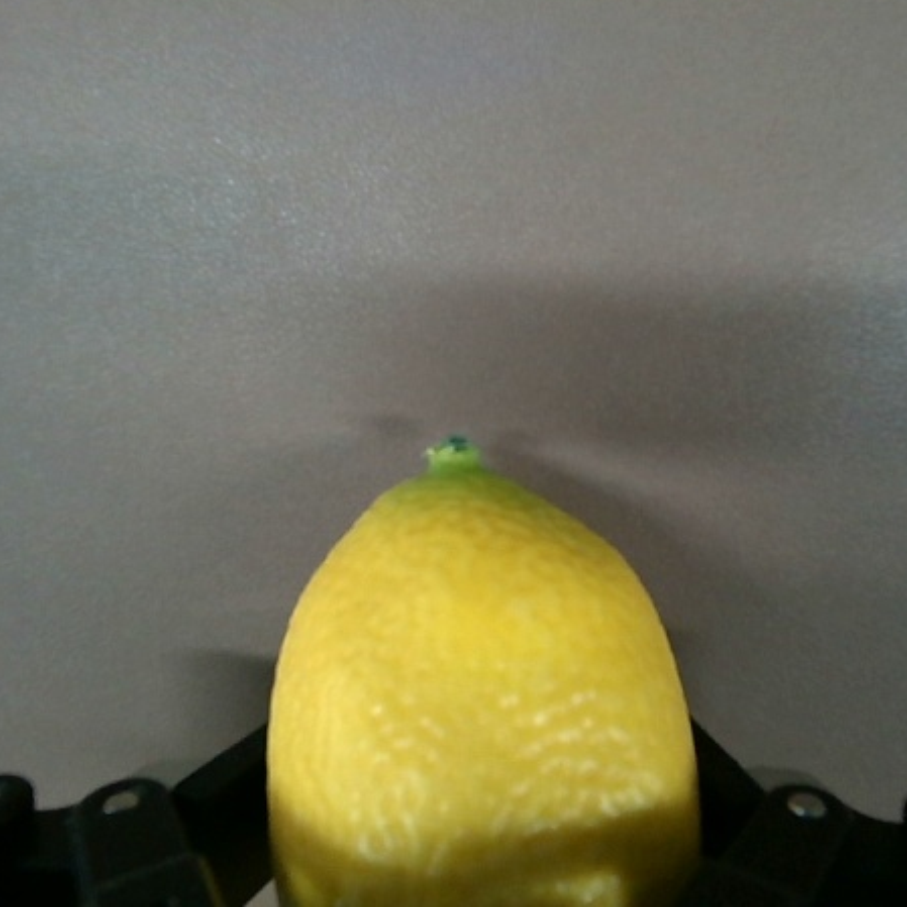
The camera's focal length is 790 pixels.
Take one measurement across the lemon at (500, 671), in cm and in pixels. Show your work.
Actual span ≈ 5.8 cm
Opposite edges: (277, 671), (675, 671)
Span in pixels = 675 − 277 = 398 px
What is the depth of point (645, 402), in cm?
14.9
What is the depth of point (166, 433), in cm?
14.8
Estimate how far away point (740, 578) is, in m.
0.155
